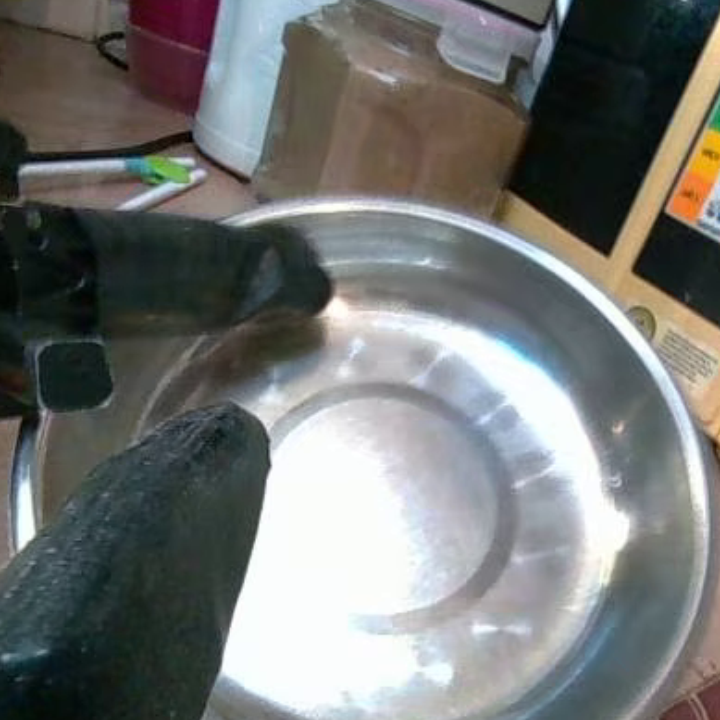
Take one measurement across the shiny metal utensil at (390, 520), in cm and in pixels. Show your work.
Physical span ≈ 14.6 cm
Edges: (225, 695), (602, 297)
Apparent span = √((602 − 225)² + (695 − 297)²) = 548 px
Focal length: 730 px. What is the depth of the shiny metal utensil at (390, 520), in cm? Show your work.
Distance = focal length × physical span ÷ apparent span = 730 × 14.6 ÷ 548 = 19.4 cm
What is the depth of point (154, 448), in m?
0.080
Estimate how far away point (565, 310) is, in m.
0.224
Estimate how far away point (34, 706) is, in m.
0.053
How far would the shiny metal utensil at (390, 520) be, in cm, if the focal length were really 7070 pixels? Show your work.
Distance = focal length × physical span ÷ apparent span = 7070 × 14.6 ÷ 548 = 188.4 cm
